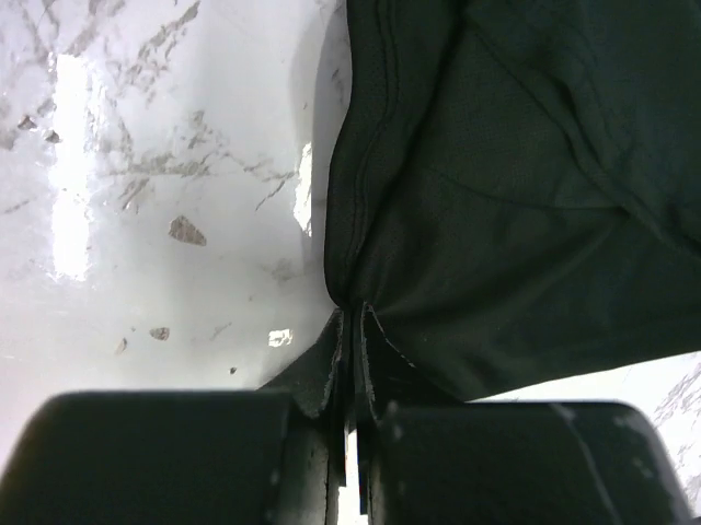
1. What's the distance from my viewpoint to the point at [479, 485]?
3.0 centimetres
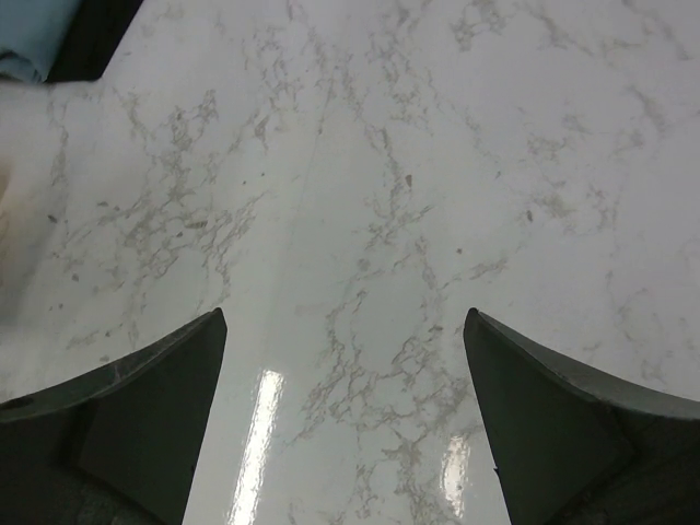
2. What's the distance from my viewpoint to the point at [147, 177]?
50.5 centimetres
